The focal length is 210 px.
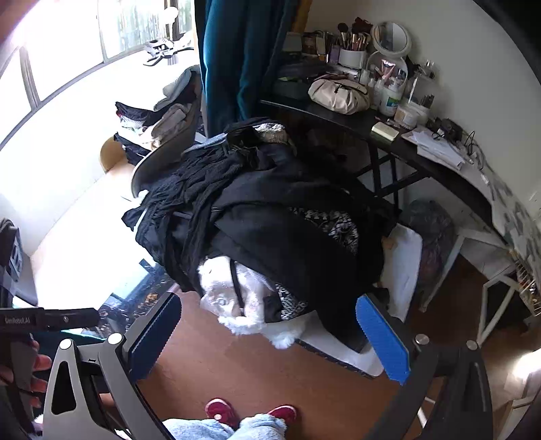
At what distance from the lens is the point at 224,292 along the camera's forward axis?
43.6 centimetres

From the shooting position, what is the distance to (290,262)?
0.374 metres

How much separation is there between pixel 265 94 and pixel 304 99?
0.152 meters

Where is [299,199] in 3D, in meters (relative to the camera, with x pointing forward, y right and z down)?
(0.409, 0.063, -0.062)

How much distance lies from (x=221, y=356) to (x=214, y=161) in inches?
30.16

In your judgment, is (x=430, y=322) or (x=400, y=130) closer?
(x=400, y=130)

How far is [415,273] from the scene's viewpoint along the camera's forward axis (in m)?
0.508

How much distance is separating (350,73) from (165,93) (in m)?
0.762

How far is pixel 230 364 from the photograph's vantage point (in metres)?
0.745

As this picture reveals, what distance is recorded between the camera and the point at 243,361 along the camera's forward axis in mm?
752

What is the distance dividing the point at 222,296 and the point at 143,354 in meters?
0.392

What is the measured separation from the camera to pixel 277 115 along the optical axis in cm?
76.9

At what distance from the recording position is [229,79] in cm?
58.8

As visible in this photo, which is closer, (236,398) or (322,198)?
(322,198)

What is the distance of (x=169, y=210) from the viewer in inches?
19.76

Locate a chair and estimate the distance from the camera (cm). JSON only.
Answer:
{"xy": [402, 267], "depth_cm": 52.2}

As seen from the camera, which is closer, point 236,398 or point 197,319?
point 236,398

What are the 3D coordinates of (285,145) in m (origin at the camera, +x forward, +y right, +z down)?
(0.519, 0.047, -0.225)
